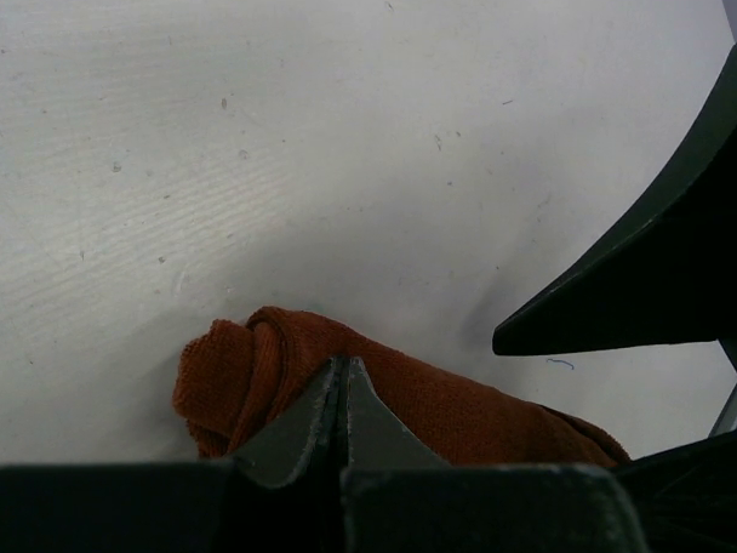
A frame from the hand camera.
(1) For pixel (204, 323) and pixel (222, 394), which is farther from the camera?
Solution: Pixel (204, 323)
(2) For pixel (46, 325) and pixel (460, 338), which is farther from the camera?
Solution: Pixel (460, 338)
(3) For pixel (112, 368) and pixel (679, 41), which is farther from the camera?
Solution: Pixel (679, 41)
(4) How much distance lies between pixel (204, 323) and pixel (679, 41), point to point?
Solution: 45.7 centimeters
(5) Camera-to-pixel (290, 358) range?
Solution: 12.8 centimeters
